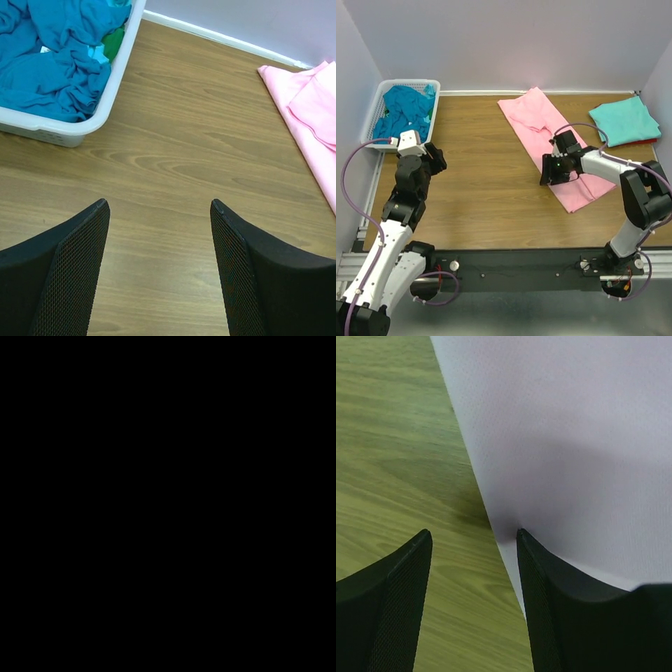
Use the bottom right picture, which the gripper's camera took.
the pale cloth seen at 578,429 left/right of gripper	right
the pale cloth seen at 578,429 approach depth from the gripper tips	0.6 inches
